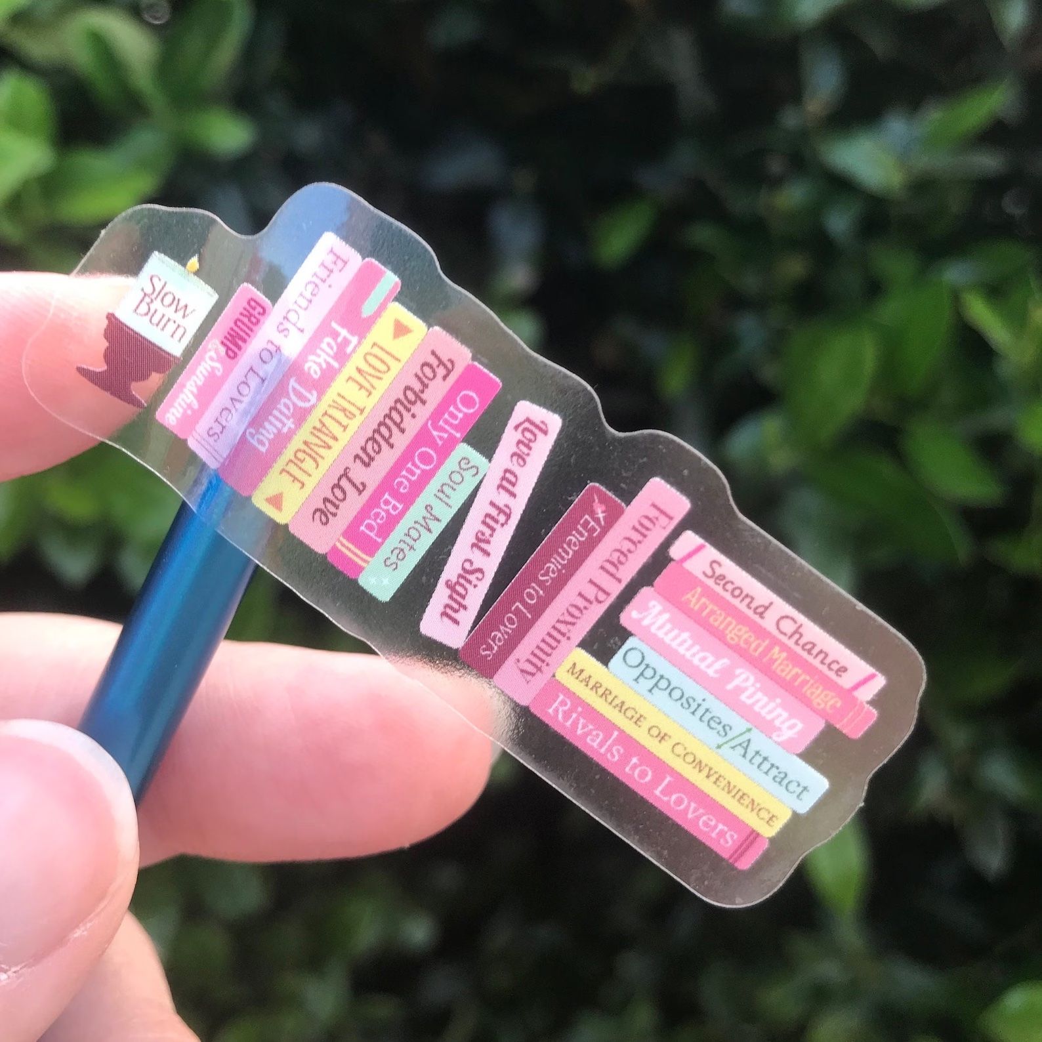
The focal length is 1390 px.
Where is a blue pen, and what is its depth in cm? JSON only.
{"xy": [170, 640], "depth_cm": 10.5}
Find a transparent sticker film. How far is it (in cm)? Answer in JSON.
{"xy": [487, 528], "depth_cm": 9.8}
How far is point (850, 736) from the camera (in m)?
0.099
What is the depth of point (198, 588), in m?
0.104
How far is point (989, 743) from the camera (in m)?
0.143
